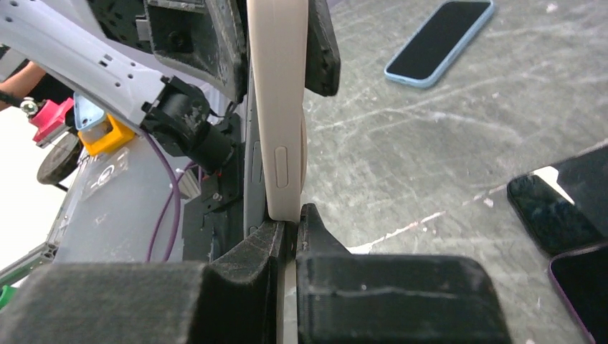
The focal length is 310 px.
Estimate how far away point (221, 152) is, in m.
0.48
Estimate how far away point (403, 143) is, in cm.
35.9
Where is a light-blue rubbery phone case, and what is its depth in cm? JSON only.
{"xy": [423, 84], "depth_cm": 38.0}
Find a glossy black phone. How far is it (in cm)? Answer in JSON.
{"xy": [558, 196], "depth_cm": 24.6}
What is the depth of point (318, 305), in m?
0.03
